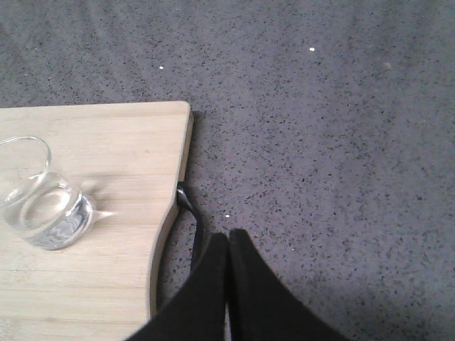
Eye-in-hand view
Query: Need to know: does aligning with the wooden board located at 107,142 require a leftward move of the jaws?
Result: yes
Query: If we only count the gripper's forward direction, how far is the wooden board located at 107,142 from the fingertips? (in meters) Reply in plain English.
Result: In the pointing direction, the distance still to close between the jaws and the wooden board located at 107,142 is 0.167 m.
